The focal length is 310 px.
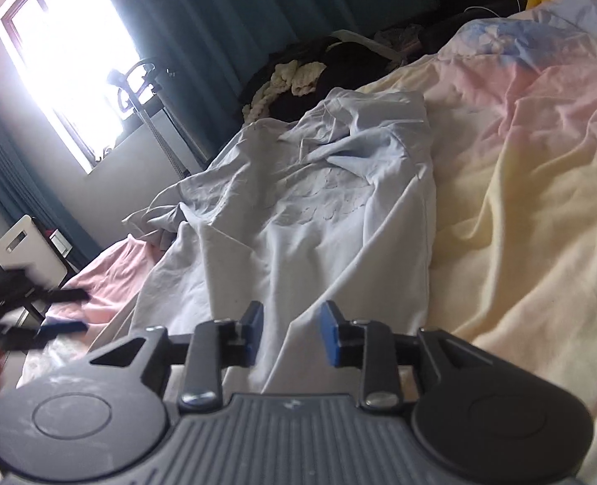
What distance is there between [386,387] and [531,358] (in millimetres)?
112

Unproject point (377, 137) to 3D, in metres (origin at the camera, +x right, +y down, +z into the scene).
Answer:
(0.084, -0.111, 0.310)

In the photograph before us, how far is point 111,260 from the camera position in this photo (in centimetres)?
52.0

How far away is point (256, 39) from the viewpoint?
1292 millimetres

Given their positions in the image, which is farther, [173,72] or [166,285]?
[173,72]

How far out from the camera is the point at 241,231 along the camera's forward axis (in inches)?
12.93

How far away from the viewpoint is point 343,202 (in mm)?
319

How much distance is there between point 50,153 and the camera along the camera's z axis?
4.402 feet

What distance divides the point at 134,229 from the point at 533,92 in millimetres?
645

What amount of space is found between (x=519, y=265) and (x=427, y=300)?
0.211ft

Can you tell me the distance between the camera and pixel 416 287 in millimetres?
181

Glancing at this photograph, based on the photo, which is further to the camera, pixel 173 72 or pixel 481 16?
pixel 173 72

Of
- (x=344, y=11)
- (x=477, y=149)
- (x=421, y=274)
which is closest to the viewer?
(x=421, y=274)

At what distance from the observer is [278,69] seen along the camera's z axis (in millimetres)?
1193

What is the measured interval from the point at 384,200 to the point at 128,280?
1.314 ft

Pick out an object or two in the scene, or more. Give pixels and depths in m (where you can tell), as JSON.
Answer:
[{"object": "white garment", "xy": [319, 199], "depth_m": 0.340}, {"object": "window", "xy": [69, 62]}]

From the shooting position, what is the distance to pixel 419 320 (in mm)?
165

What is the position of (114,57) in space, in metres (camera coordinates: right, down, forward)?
(-0.968, -0.979, 1.213)
